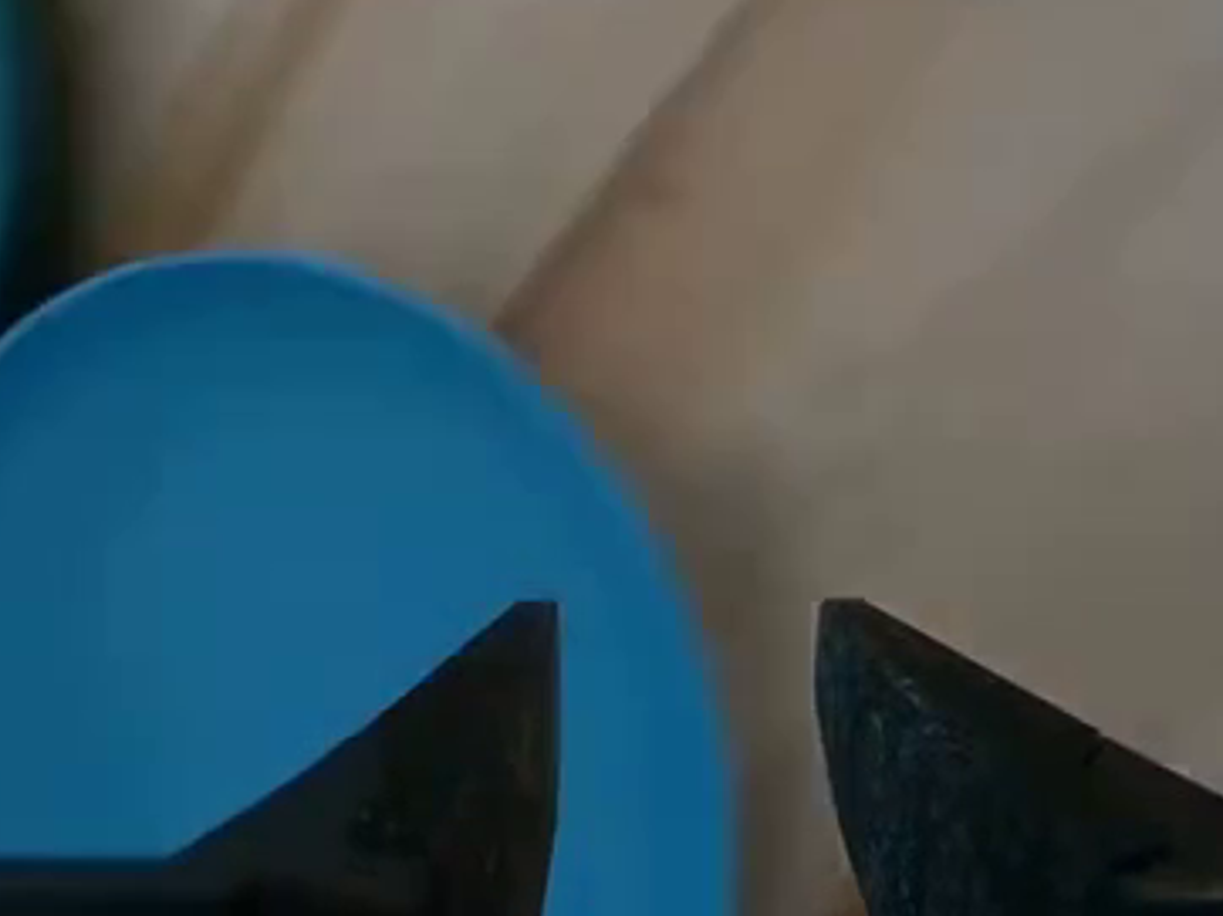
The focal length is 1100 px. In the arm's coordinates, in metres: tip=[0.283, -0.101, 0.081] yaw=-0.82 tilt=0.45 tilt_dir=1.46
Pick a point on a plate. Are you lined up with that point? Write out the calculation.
Plate: pixel (251, 481)
Spot straight below the gripper: (811, 567)
Error right in the picture ~ -0.109 m
Error up in the picture ~ 0.015 m
Picture right, in the arm's axes = (cos(yaw), sin(yaw)) = (cos(-0.82), sin(-0.82)) = (0.682, -0.731)
Picture up, in the arm's axes = (-sin(yaw), cos(yaw)) = (0.731, 0.682)
Move = error right * picture right + error up * picture up = -0.109 * (0.682, -0.731) + 0.015 * (0.731, 0.682) = (-0.063, 0.090) m
New position = tip + move = (0.283, -0.101) + (-0.063, 0.090) = (0.220, -0.011) m
Distance to move = sqrt((-0.063)**2 + 0.090**2) = 0.110 m
Lined up (within 0.02 m)? 0.110 >= 0.02, so no
